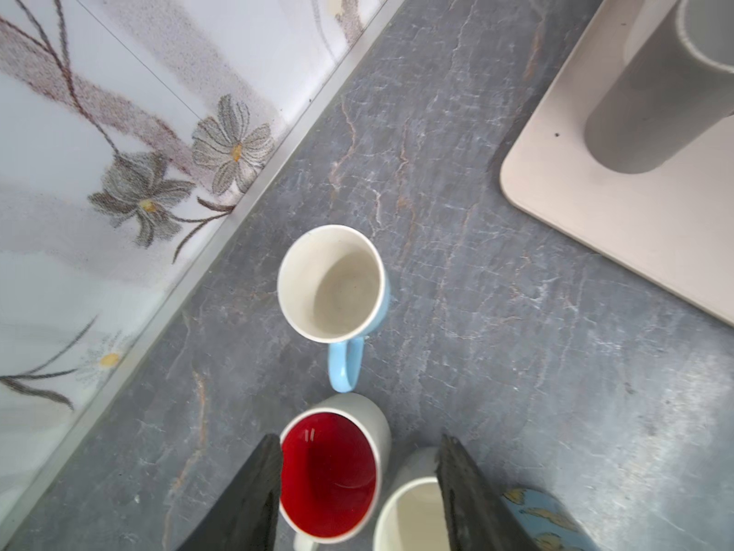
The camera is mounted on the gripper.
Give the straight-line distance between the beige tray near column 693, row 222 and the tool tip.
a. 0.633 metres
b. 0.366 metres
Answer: b
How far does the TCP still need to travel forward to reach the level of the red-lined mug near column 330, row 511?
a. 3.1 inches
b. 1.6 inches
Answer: a
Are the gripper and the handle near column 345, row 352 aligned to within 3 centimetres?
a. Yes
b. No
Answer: b
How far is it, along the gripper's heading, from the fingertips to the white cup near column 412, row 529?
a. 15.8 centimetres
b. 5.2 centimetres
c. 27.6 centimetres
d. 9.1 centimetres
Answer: b
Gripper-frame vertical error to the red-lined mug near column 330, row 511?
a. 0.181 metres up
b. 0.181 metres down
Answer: b
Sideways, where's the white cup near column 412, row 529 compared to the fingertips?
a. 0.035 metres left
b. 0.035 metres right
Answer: b
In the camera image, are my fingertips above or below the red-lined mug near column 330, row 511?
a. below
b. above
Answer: b
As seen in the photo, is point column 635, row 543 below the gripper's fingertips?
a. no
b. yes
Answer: b
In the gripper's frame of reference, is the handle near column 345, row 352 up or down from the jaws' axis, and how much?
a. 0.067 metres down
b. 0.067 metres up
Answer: a
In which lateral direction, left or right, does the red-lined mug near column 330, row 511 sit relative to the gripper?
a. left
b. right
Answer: a
